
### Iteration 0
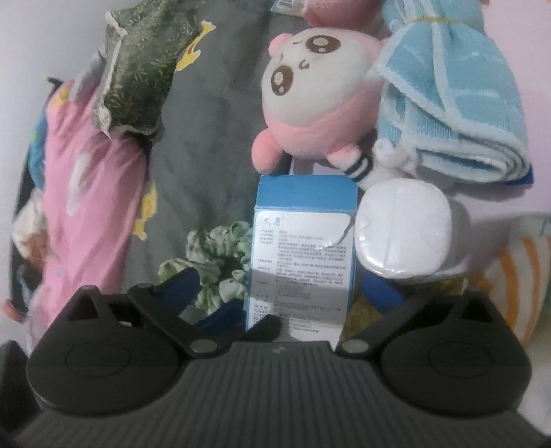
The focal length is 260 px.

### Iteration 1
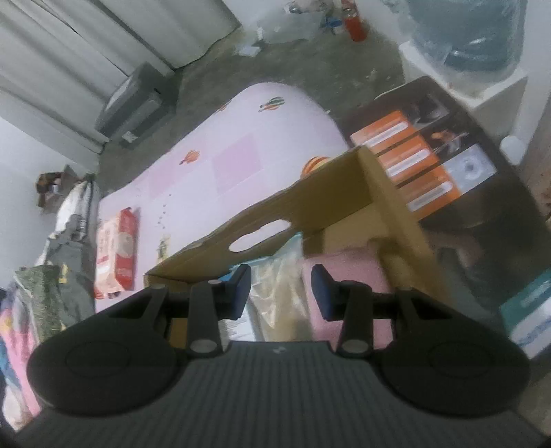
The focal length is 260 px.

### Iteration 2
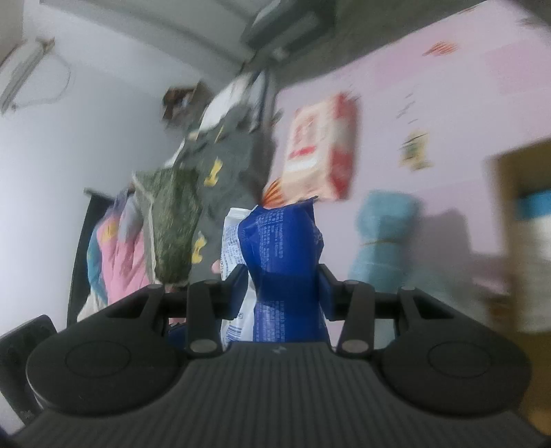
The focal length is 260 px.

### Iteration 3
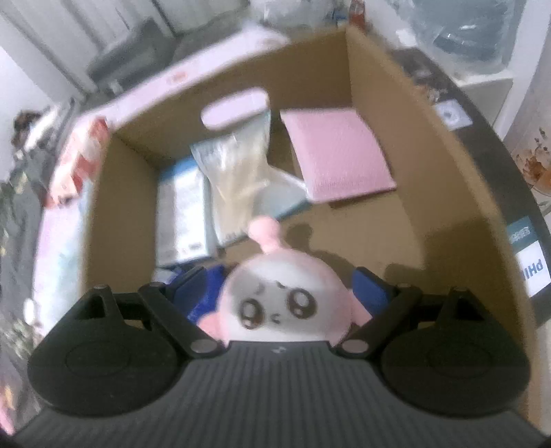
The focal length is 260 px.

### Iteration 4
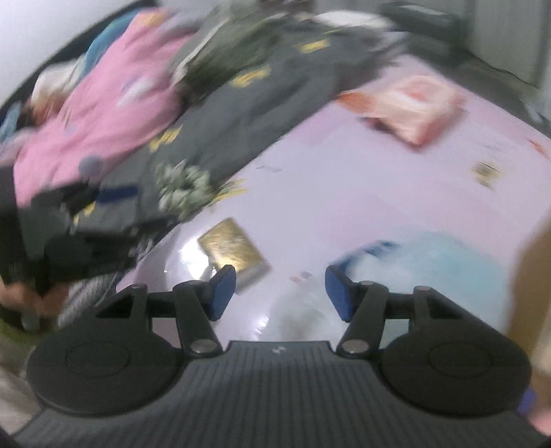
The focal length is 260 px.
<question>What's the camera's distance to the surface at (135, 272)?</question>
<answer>Roughly 33.1 centimetres from the viewpoint.</answer>
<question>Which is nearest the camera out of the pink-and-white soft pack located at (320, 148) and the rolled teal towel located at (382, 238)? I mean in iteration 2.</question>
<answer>Pretty sure it's the rolled teal towel.</answer>
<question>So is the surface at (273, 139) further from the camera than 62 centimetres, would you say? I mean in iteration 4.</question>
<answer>no</answer>
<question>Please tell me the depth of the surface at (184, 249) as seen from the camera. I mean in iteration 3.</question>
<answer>The depth is 24.3 centimetres.</answer>
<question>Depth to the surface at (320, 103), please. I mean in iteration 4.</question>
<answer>It's 40.7 centimetres away.</answer>
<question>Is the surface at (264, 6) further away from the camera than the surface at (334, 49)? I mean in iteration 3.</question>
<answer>yes</answer>
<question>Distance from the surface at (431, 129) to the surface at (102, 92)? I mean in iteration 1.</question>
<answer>About 248.9 centimetres apart.</answer>
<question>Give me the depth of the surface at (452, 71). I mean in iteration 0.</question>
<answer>That's 7.5 centimetres.</answer>
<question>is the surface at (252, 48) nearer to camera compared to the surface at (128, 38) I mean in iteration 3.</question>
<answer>yes</answer>
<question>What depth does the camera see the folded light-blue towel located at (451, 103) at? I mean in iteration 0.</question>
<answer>Estimated at 7.4 centimetres.</answer>
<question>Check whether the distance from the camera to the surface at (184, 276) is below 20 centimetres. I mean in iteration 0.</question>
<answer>yes</answer>
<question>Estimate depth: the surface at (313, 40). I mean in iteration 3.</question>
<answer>I'd say 20.0 centimetres.</answer>
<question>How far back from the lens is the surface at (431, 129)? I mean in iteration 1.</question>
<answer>Somewhere near 32.0 centimetres.</answer>
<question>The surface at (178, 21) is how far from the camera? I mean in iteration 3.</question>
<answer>That's 155.7 centimetres.</answer>
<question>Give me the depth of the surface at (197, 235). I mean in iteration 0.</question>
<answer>19.6 centimetres, roughly.</answer>
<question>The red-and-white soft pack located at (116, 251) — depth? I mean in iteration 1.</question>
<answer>47.5 centimetres.</answer>
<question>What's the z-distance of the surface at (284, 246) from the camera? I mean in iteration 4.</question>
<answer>Estimated at 31.0 centimetres.</answer>
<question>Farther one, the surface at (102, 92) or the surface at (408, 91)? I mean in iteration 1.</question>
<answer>It's the surface at (102, 92).</answer>
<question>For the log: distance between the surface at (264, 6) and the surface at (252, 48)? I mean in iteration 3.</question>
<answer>It comes to 148.2 centimetres.</answer>
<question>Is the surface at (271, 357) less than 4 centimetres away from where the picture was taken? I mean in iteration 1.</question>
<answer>no</answer>
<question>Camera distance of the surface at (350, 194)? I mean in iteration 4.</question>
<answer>The depth is 33.1 centimetres.</answer>
